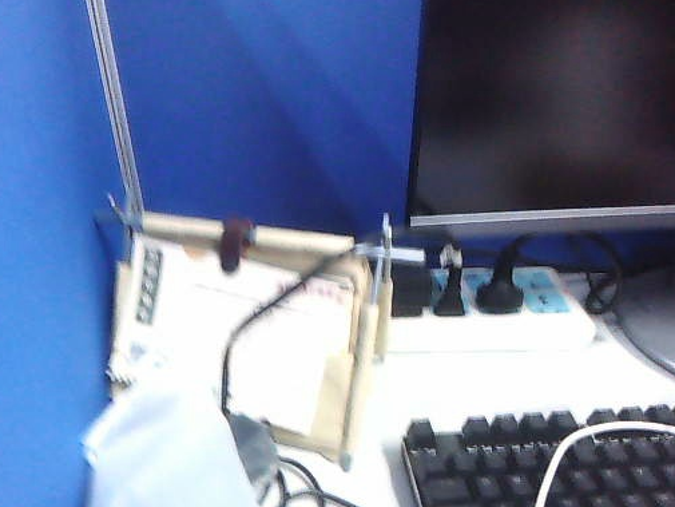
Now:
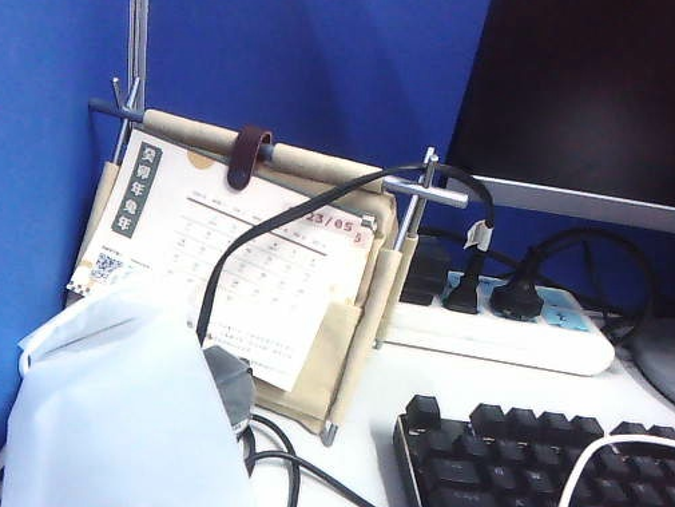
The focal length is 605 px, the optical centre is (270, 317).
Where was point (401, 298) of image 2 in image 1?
[395, 315]
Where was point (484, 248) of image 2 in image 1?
[458, 265]
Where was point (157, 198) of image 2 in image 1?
[166, 290]
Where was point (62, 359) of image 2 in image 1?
[119, 449]
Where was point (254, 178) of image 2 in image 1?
[244, 260]
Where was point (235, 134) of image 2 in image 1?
[221, 228]
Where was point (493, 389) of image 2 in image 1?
[488, 384]
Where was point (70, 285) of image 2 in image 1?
[110, 372]
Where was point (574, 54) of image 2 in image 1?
[499, 104]
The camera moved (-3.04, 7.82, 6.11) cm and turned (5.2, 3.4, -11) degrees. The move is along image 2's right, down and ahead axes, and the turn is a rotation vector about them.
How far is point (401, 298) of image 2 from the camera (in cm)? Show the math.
Match in image 1: (395, 315)
Lens distortion: small
With the camera's turn undone = (395, 315) rotated by (-5.2, -3.4, 11) degrees = (352, 390)
Shift in y = 390 − 298 = 92 px
Pixels from centre = 390 − 317 = 73 px
Depth = (focal length × move down − pixels from centre × move ahead) ÷ shift = (605 × 7.82 − 73 × 6.11) ÷ 92 = (4731.1 − 446.03) ÷ 92 = 4285.07 ÷ 92 = 46.6 cm
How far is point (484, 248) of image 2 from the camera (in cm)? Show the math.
Match in image 1: (458, 265)
Lens distortion: small
With the camera's turn undone = (458, 265) rotated by (-5.2, -3.4, 11) degrees = (420, 353)
Shift in y = 353 − 248 = 105 px
Pixels from centre = 353 − 317 = 36 px
Depth = (focal length × move down − pixels from centre × move ahead) ÷ shift = (605 × 7.82 − 36 × 6.11) ÷ 105 = (4731.1 − 219.96) ÷ 105 = 4511.14 ÷ 105 = 43.0 cm
